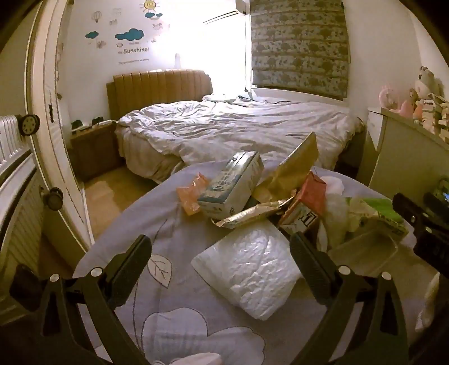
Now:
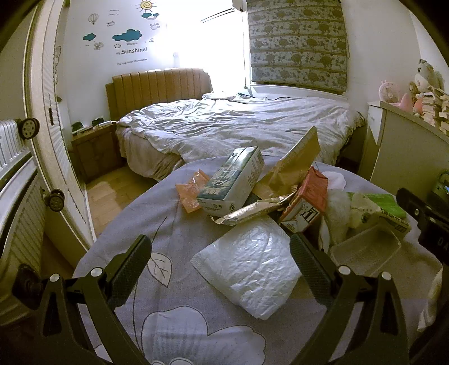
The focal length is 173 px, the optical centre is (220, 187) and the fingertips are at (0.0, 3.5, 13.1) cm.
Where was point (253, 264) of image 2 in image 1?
[253, 266]
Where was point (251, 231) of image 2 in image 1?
[251, 234]
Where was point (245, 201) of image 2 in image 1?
[245, 205]
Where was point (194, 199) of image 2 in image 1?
[194, 202]
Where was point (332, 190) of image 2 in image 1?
[330, 195]
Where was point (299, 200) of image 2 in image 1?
[298, 205]
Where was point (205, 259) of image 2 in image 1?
[206, 261]
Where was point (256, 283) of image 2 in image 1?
[255, 285]
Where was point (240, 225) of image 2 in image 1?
[240, 228]
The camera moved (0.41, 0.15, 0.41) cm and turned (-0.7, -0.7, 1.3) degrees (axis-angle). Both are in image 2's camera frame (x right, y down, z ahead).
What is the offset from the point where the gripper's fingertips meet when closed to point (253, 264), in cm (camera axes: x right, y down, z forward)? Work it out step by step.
In image 1: (253, 266)
Lens distortion: small
Without the rotation = (253, 266) rotated by (0.7, 0.7, -1.3) degrees = (257, 263)
Shift in x = 257 - 253 = 4 px, too small to triangulate
Estimated depth: about 15.8 cm
Right of the camera: about 3.3 cm
Down from the camera: about 7.6 cm
From the fingertips = (right, down, depth) - fingertips = (3.3, 7.6, 15.8) - (0.0, 3.5, 13.1) = (3.3, 4.1, 2.7) cm
If I closed now, would that point be between the fingertips? no
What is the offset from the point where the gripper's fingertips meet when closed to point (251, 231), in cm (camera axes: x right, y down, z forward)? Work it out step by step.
In image 1: (251, 234)
Lens distortion: small
Without the rotation = (251, 234) rotated by (0.7, 0.7, -1.3) degrees = (254, 231)
Shift in x = 254 - 251 = 3 px, too small to triangulate
Estimated depth: about 19.0 cm
Right of the camera = (x - centre x) * depth / focal length = (251 - 220) * 19.0 / 173 = 3.4 cm
Down from the camera = (y - centre y) * depth / focal length = (231 - 187) * 19.0 / 173 = 4.8 cm
From the fingertips = (right, down, depth) - fingertips = (3.4, 4.8, 19.0) - (0.0, 3.5, 13.1) = (3.4, 1.3, 5.9) cm
If I closed now, would that point be between the fingertips? no
